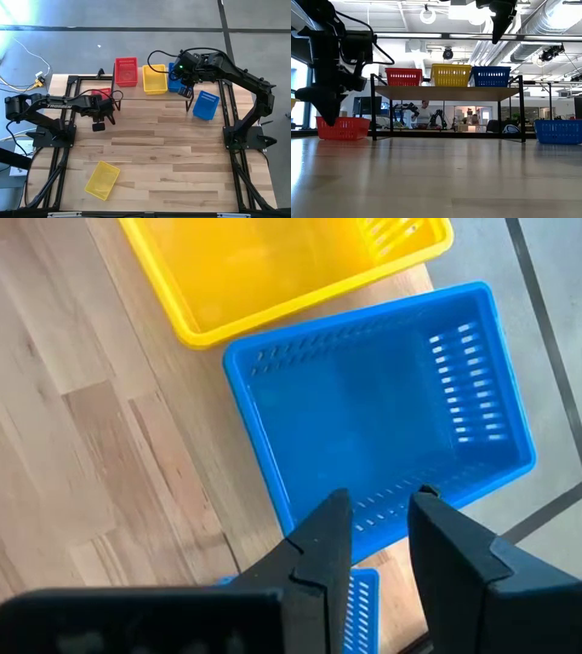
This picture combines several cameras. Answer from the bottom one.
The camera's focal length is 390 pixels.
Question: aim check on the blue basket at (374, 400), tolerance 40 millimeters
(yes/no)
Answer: Yes

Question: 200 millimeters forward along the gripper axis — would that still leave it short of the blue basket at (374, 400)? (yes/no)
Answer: No

